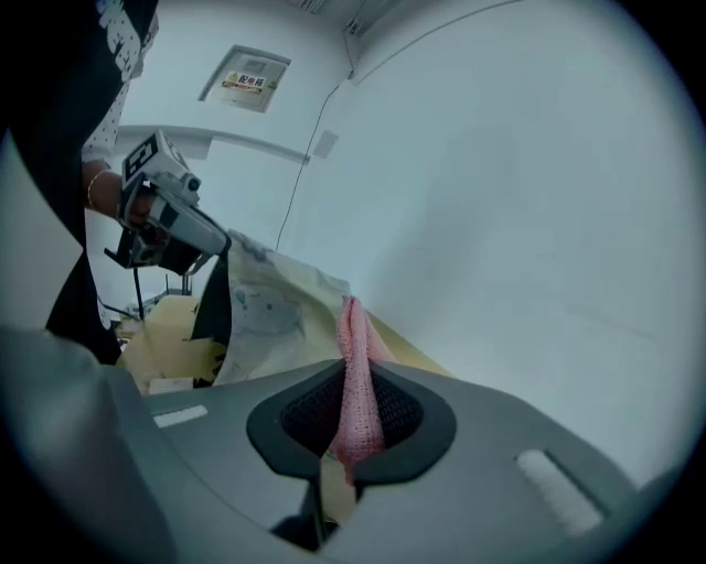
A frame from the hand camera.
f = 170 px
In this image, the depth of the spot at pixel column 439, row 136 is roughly thirty-six centimetres.
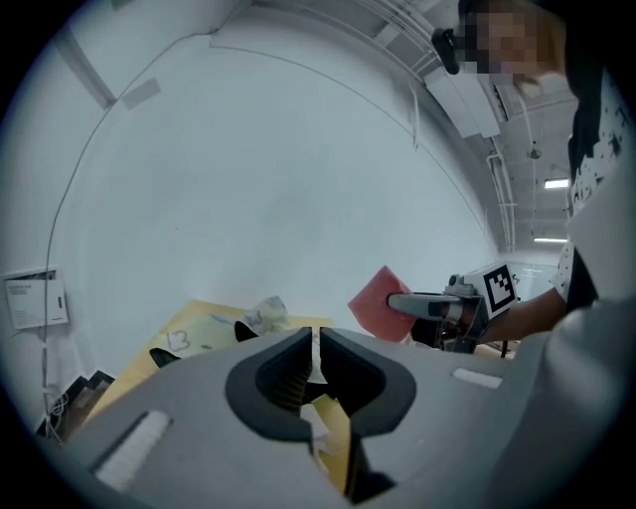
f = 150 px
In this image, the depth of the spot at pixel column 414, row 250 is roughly ninety-two centimetres.
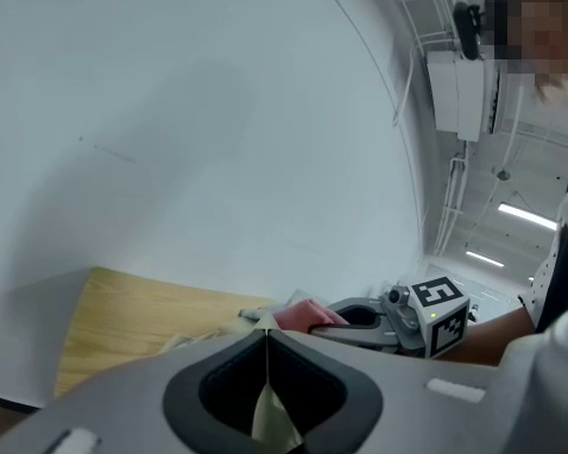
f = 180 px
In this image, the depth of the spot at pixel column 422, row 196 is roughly two hundred thirty-two centimetres.
